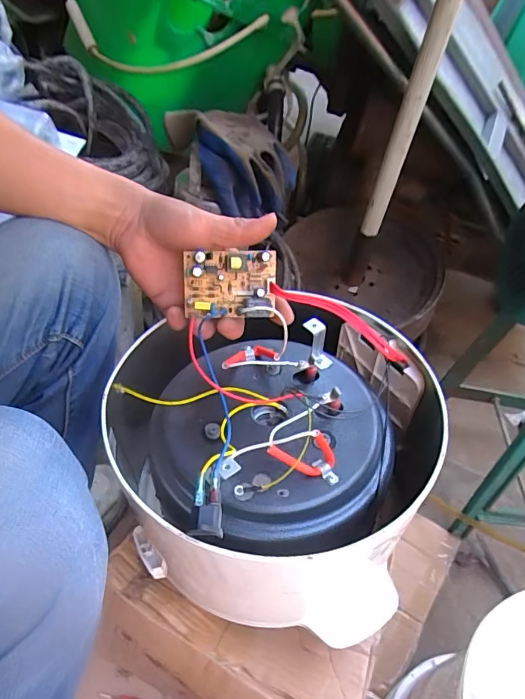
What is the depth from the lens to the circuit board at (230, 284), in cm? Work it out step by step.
Opposite edges: (183, 282), (275, 282)
Physical size across the line of sight ≈ 7.4 cm
Size in the image = 275 − 183 = 92 px
Focal length ≈ 450 px
Depth = focal length × physical size / size in the image = 450 × 7.4 / 92 = 36.2 cm
